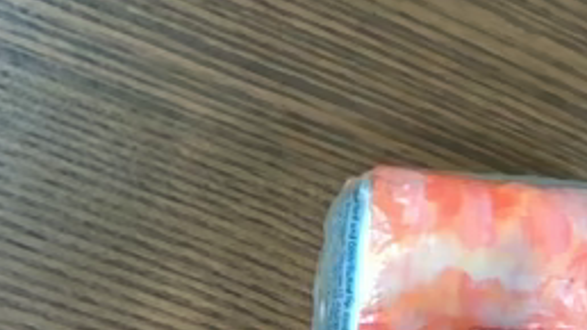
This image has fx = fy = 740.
Point (433, 69) sits 13 cm from the camera.
Along the camera's viewing axis, point (105, 312) is 13 cm out.
The distance between the lens and point (269, 290) is 13 cm.
In camera coordinates, point (169, 210) has a depth of 13 cm.
Measured from the camera, the closer of point (412, 205) and point (142, 294) is point (412, 205).
The camera is separated from point (540, 85) by 13 cm.
The distance separating point (269, 290) and point (169, 210) is roughly 2 cm.
